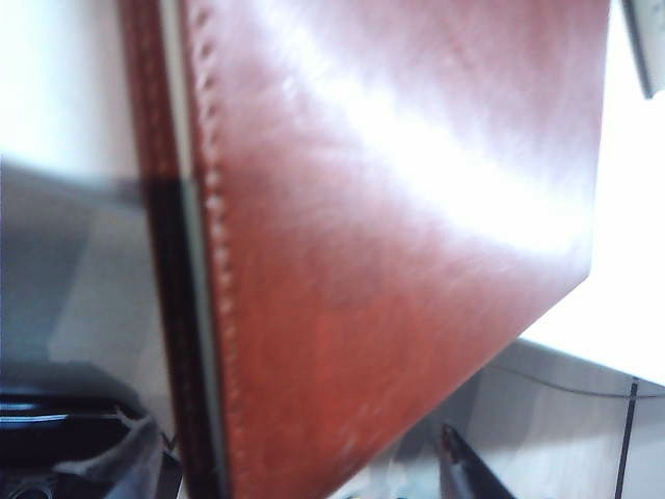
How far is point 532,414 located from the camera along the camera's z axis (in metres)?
2.037

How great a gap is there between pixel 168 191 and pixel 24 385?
832mm

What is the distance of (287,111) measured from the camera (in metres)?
0.079

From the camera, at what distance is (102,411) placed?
0.742 metres

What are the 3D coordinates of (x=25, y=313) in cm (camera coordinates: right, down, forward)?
(-48.3, 9.6, 72.5)

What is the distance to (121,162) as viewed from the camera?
3.19 inches

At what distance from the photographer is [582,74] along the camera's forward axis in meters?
0.186

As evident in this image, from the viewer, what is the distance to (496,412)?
1774 mm

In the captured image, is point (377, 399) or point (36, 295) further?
point (36, 295)

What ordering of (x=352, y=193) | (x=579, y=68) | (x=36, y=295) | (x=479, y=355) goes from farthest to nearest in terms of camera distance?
(x=36, y=295), (x=579, y=68), (x=479, y=355), (x=352, y=193)

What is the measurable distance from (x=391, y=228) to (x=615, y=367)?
1.300 ft

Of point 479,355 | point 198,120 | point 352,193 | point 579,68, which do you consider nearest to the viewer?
point 198,120

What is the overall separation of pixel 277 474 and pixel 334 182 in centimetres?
5.6

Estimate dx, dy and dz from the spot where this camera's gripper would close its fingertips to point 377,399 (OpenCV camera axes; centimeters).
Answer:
(1.8, -0.3, 1.5)

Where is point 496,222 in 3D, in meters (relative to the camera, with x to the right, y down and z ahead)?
(0.048, -0.009, 0.145)

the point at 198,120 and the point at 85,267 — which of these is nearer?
the point at 198,120

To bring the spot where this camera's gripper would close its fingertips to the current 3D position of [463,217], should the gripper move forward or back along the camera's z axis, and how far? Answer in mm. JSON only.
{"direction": "forward", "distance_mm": 34}

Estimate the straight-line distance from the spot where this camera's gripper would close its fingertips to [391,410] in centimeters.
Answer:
2.9

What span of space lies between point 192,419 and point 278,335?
0.85 inches

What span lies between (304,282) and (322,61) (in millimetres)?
40

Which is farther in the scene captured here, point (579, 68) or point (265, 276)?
point (579, 68)

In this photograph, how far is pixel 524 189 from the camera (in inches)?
6.23

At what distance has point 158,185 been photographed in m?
0.080

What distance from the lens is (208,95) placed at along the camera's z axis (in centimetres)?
6.9

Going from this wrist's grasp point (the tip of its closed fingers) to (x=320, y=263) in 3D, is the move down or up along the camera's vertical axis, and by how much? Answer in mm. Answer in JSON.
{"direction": "up", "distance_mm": 35}

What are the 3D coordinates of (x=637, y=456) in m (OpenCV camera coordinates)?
(2.038, 1.418, 3.248)

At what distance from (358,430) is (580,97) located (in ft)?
0.518
